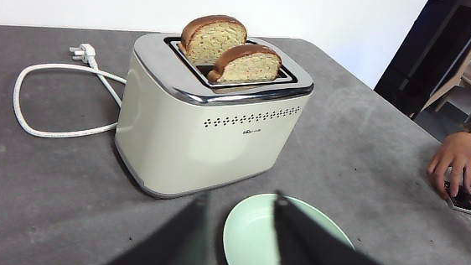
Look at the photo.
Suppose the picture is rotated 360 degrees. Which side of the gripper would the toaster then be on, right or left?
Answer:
Left.
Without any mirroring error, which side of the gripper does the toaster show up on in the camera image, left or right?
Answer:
Left.
